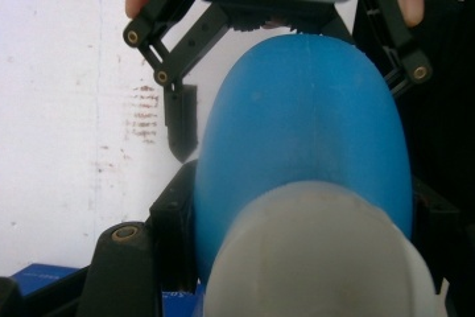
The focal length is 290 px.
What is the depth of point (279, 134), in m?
0.071
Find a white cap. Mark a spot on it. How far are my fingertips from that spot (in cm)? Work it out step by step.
Where the fingertips would meet: pixel (285, 177), depth ≈ 11.4 cm
White cap: pixel (318, 258), depth ≈ 5.2 cm
Forward = object depth − fingertip depth = 5.2 − 11.4 = -6.2 cm
Right of the fingertips ≈ 0.1 cm
Down from the fingertips ≈ 1.1 cm
Straight-line distance = √(forward² + right² + down²) = √((-6.2)² + 0.1² + 1.1²) = 6.3 cm
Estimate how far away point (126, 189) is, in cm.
37.8
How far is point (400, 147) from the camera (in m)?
0.079
